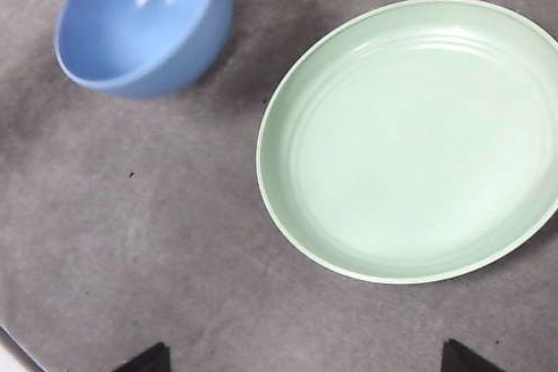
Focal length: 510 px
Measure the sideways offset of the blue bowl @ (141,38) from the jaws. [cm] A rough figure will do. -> 13 left
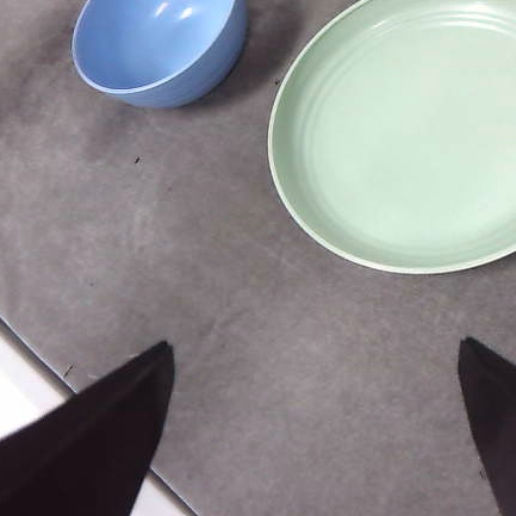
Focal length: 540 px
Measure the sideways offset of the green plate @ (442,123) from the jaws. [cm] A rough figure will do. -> 8 right
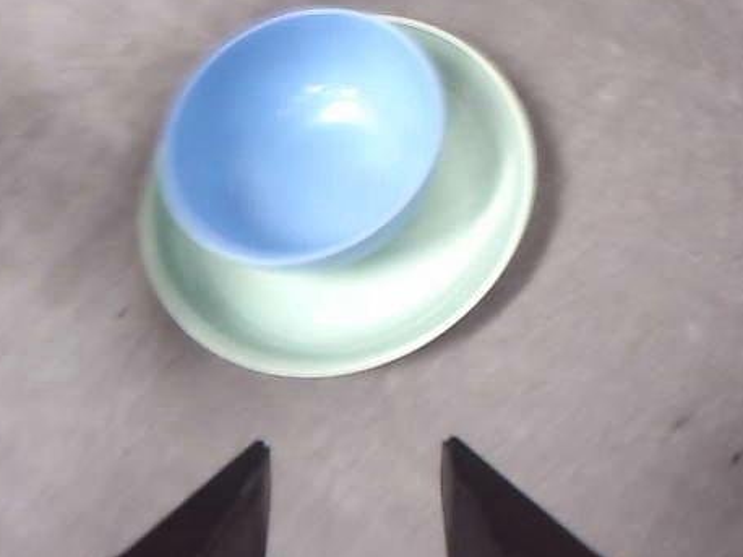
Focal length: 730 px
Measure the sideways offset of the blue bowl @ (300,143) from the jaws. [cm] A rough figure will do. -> 3 left
